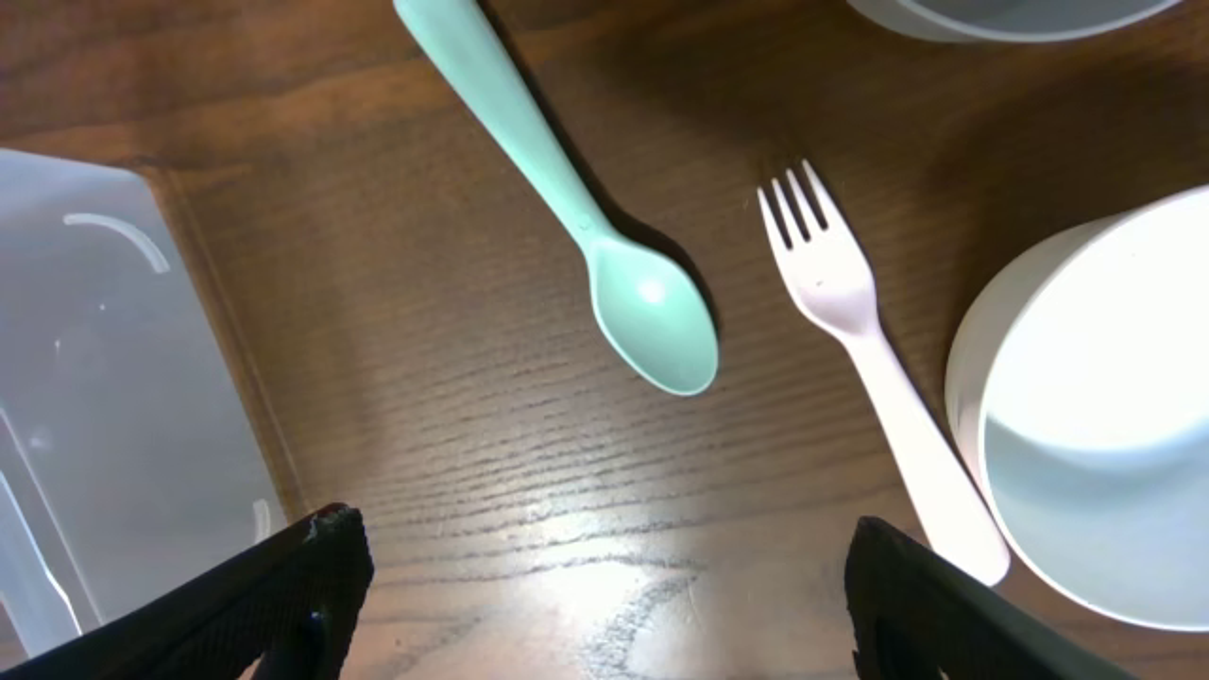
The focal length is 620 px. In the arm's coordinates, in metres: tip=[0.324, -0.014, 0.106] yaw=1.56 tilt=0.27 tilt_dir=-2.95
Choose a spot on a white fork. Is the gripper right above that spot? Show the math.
White fork: at (820, 257)
Where the gripper would land: (619, 382)
Gap right in the picture ≈ 0.064 m
Gap up in the picture ≈ 0.043 m
Picture right, in the arm's axes = (cos(yaw), sin(yaw)) = (cos(1.56), sin(1.56)) = (0.011, 1.000)
Picture up, in the arm's axes = (-sin(yaw), cos(yaw)) = (-1.000, 0.011)
Move = gap right × picture right + gap up × picture up = 0.064 × (0.011, 1.000) + 0.043 × (-1.000, 0.011) = (-0.042, 0.064) m
Goal = tip + move = (0.324, -0.014) + (-0.042, 0.064) = (0.282, 0.050) m
Distance to move = √((-0.042)² + 0.064²) = 0.077 m
Lined up (within 0.02 m)? 0.077 ≥ 0.02, so no
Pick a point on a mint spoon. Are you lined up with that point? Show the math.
Mint spoon: at (652, 312)
Where the gripper would land: (619, 382)
Gap right in the picture ≈ 0.011 m
Gap up in the picture ≈ 0.025 m
Picture right, in the arm's axes = (cos(yaw), sin(yaw)) = (cos(1.56), sin(1.56)) = (0.011, 1.000)
Picture up, in the arm's axes = (-sin(yaw), cos(yaw)) = (-1.000, 0.011)
Move = gap right × picture right + gap up × picture up = 0.011 × (0.011, 1.000) + 0.025 × (-1.000, 0.011) = (-0.025, 0.011) m
Goal = tip + move = (0.324, -0.014) + (-0.025, 0.011) = (0.299, -0.003) m
Distance to move = √((-0.025)² + 0.011²) = 0.027 m
Lined up (within 0.02 m)? 0.027 ≥ 0.02, so no
